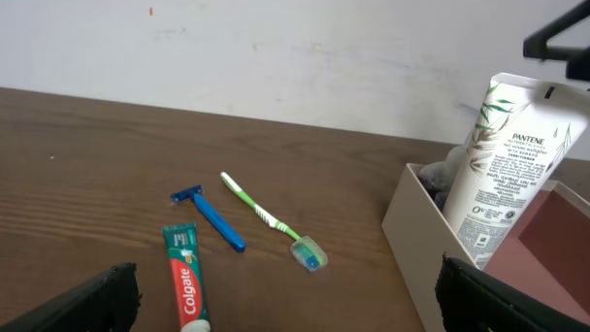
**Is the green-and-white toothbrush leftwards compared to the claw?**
nope

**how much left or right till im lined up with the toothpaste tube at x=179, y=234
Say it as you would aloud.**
left by four inches

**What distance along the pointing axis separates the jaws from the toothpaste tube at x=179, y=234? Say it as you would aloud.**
seven inches

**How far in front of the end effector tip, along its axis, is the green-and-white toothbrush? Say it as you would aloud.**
seven inches

